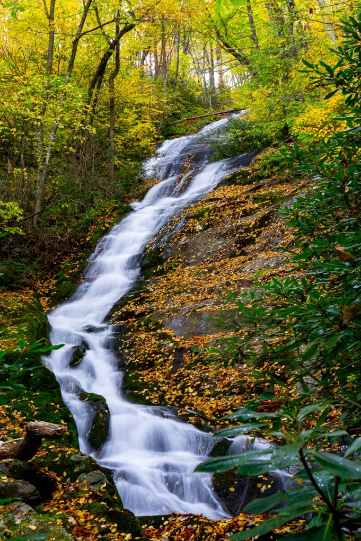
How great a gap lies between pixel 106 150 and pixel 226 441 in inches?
588

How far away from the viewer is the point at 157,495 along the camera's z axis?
4.40 meters

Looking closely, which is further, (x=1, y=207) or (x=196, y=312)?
(x=1, y=207)

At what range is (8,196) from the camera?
38.4 feet

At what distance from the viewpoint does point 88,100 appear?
16229 millimetres

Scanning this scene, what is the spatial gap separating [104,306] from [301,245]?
8200mm

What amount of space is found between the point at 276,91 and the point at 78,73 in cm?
1087

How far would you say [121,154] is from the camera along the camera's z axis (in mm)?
18262

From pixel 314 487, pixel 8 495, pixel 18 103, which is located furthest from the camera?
pixel 18 103

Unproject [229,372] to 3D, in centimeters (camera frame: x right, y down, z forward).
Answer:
(81, 169, 579)

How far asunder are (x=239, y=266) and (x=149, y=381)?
12.2 ft

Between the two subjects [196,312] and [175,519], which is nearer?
[175,519]

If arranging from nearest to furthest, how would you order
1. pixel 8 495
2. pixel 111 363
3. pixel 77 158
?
1. pixel 8 495
2. pixel 111 363
3. pixel 77 158

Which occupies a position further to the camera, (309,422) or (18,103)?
(18,103)

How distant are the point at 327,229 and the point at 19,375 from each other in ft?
15.7

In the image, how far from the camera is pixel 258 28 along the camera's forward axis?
35.4 feet

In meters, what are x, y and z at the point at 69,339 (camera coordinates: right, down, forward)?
(-2.61, 1.63, 8.18)

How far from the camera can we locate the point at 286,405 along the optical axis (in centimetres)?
100

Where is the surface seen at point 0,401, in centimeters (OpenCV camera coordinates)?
(-47, 34, 92)

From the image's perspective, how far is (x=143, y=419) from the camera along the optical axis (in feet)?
18.7

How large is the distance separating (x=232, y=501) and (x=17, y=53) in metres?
18.0

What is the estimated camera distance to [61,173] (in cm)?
1494

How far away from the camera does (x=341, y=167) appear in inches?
85.2
